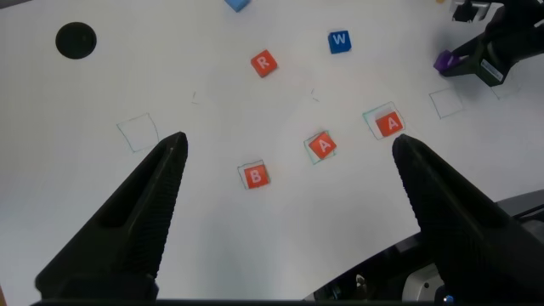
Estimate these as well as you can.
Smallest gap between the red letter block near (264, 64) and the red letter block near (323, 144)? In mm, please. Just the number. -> 122
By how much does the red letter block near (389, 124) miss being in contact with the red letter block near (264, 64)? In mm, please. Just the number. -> 183
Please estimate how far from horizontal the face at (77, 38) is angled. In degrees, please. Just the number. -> 1
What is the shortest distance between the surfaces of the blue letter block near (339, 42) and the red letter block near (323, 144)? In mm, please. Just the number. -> 132
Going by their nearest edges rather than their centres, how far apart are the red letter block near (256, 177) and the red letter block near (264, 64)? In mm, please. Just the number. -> 136
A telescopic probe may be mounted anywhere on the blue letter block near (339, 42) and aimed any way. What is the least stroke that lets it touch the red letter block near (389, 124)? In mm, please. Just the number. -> 120
